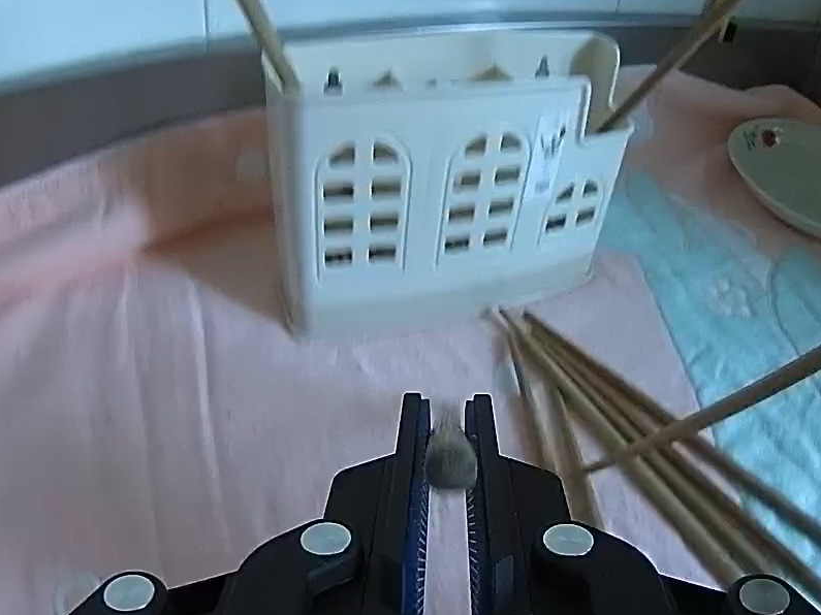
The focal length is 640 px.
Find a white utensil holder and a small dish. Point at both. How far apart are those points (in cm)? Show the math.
White utensil holder: at (443, 196), depth ≈ 30.3 cm
Small dish: at (820, 196), depth ≈ 49.9 cm
Difference in the image plane ≈ 33.7 cm
Depth difference = 49.9 - 30.3 = 19.6 cm
Total distance = √(difference in the image plane² + depth difference²) = √(33.7² + 19.6²) = 39.0 cm
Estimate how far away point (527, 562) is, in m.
0.08
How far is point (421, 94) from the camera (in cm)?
26.4
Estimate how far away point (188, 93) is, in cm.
35.9
